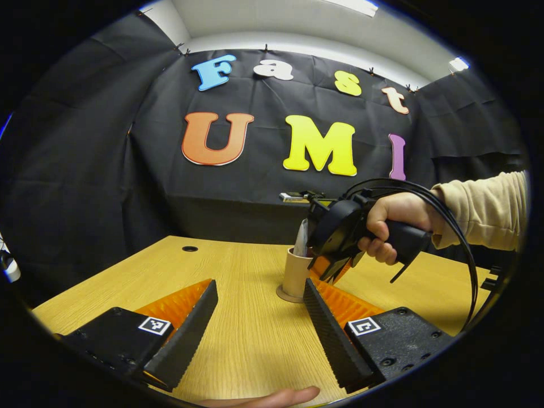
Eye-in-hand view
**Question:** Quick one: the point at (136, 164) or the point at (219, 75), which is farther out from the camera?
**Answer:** The point at (219, 75).

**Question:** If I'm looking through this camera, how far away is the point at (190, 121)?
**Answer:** 646 millimetres.

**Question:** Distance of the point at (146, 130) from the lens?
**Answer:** 582 millimetres.

